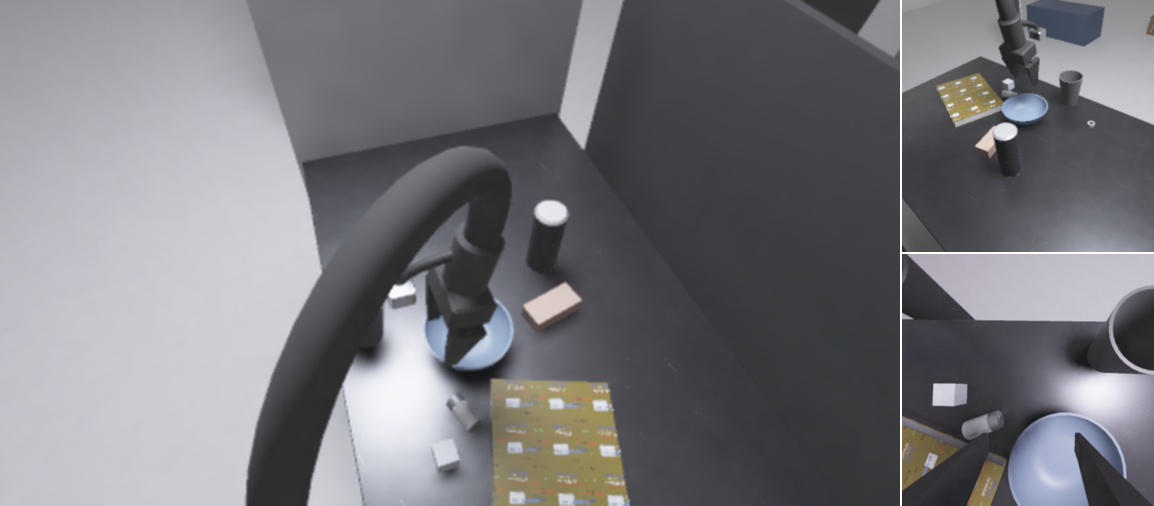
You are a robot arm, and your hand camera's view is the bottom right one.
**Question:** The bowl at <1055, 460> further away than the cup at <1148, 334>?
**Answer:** Yes

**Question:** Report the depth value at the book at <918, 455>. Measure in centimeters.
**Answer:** Roughly 20.6 cm

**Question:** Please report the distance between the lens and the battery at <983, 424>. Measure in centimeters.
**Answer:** Roughly 19.0 cm

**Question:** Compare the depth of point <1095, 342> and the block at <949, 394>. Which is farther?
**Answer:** The block at <949, 394>

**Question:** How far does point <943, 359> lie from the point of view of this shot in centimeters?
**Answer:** Roughly 23.1 cm

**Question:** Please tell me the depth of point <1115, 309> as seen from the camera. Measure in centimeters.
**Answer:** Roughly 10.7 cm

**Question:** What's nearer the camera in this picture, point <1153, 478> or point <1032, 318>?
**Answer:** Point <1153, 478>

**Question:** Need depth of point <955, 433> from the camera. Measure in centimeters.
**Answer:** Roughly 22.2 cm

